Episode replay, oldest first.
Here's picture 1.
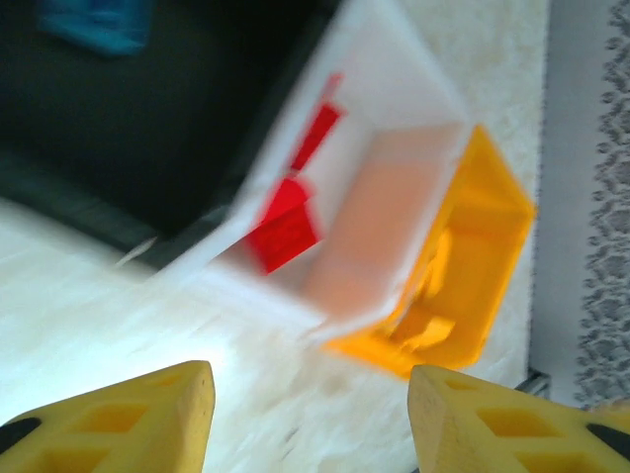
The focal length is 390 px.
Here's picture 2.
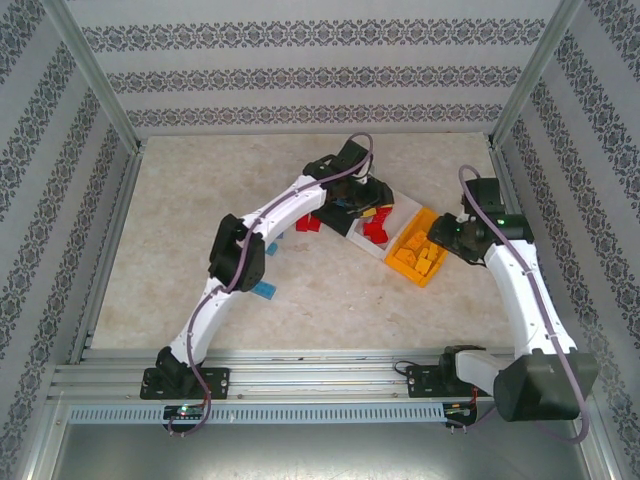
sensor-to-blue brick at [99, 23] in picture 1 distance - 17.1 cm
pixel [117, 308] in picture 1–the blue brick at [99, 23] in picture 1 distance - 14.3 cm
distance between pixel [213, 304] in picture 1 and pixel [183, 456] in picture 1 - 18.0 cm
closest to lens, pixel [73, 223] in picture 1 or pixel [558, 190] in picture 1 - pixel [73, 223] in picture 1
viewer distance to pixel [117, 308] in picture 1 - 21.5 cm
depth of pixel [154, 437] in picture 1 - 6.0 cm
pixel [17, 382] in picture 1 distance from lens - 19.1 cm
